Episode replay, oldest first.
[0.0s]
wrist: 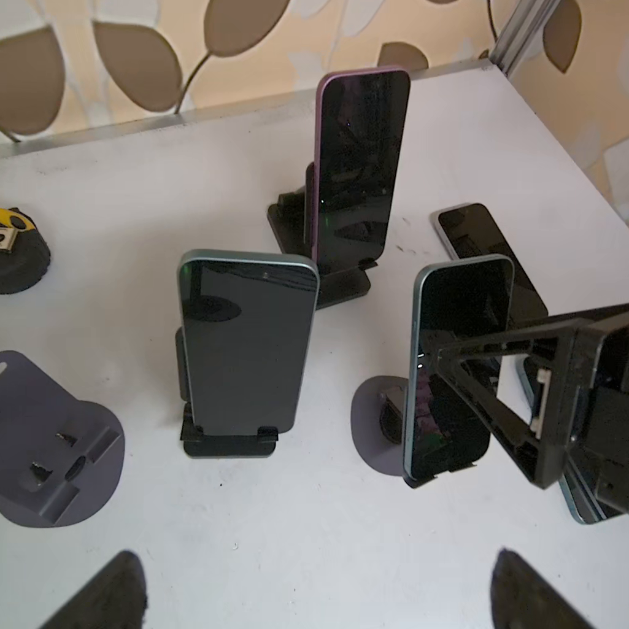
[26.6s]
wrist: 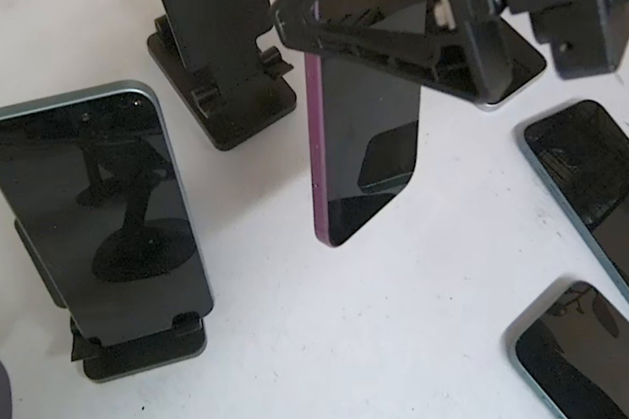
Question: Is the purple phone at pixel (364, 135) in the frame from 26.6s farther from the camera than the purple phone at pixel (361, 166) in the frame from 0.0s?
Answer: no

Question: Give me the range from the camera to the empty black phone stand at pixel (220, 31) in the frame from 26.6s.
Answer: 36.5cm

